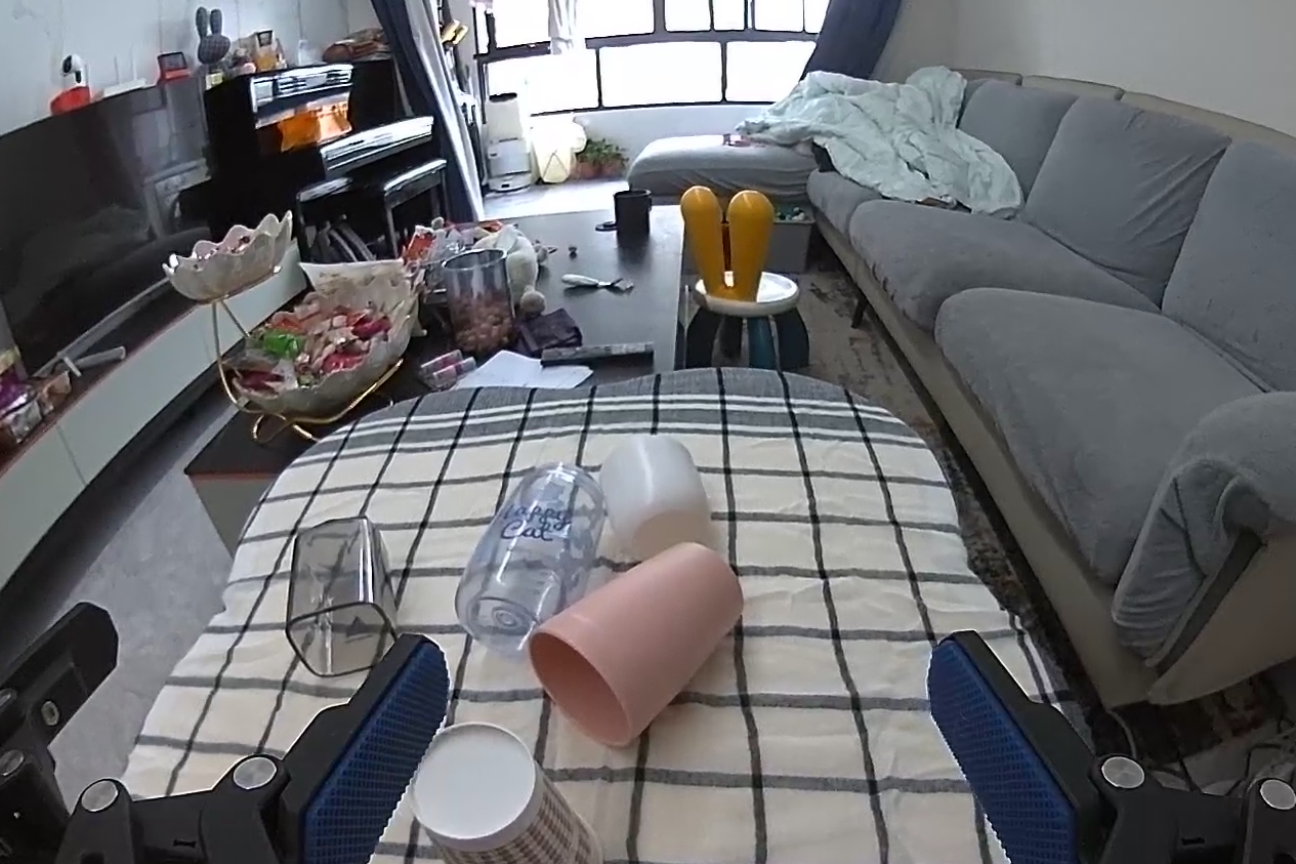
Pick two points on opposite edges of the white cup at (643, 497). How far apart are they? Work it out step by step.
Real size ≈ 6.7 cm
Edges: (605, 505), (703, 485)
Apparent size = √((703 − 605)² + (505 − 485)²) = 100 px
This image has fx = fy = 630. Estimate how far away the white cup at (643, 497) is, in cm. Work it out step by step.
Distance = focal length × real size ÷ apparent size = 630 × 6.7 ÷ 100 = 42.2 cm
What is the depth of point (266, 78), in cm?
179.1
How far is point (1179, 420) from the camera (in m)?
0.68
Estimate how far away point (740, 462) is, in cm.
52.5
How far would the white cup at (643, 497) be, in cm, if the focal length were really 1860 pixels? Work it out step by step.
Distance = focal length × real size ÷ apparent size = 1860 × 6.7 ÷ 100 = 124.6 cm
